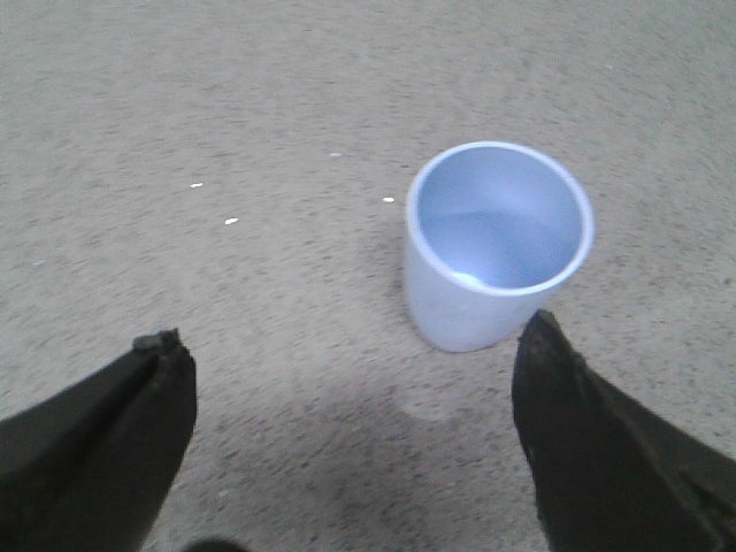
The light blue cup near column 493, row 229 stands 10.7 centimetres high.
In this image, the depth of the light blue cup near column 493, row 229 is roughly 30.8 centimetres.
